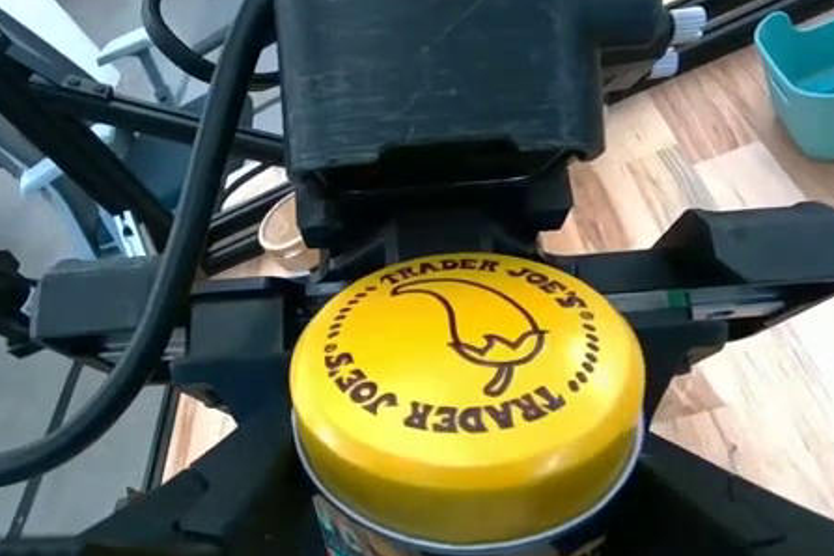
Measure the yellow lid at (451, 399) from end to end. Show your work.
Real size ≈ 4.3 cm
Opposite edges: (293, 399), (640, 399)
Apparent size = 640 − 293 = 347 px
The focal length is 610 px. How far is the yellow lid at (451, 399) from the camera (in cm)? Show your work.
Depth = focal length × real size / apparent size = 610 × 4.3 / 347 = 7.6 cm
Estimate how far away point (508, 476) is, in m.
0.066
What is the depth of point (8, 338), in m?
0.696
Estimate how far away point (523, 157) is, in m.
0.094
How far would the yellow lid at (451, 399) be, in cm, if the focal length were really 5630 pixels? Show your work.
Depth = focal length × real size / apparent size = 5630 × 4.3 / 347 = 69.8 cm
